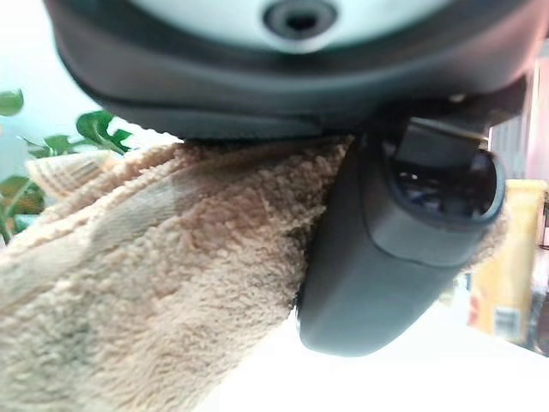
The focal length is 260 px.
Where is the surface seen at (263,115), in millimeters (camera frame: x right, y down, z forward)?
(-5, -24, 61)

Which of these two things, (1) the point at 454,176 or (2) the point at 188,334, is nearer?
(1) the point at 454,176

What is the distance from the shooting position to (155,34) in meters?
0.044

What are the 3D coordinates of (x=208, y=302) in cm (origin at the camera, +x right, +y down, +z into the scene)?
(-2.2, 2.4, 7.4)

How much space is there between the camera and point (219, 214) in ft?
0.223

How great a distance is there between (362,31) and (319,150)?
32 mm

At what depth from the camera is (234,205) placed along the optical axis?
0.225 ft

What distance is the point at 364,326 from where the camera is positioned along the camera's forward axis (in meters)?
0.075

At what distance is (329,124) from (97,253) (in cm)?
6.8

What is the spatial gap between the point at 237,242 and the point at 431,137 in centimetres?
5.1

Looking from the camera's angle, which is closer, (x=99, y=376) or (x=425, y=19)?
(x=425, y=19)

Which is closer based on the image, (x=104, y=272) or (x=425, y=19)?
(x=425, y=19)

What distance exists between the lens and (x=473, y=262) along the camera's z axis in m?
0.066

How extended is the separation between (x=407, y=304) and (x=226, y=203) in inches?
2.11

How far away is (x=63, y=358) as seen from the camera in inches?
2.68

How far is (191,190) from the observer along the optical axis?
6.9cm

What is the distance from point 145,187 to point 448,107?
0.074 metres

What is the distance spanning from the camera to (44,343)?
0.215ft

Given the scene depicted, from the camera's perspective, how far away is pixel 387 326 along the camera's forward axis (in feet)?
0.241

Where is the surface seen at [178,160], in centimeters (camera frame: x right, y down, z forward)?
(-3.0, -1.6, 7.3)

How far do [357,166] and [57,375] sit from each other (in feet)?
0.310
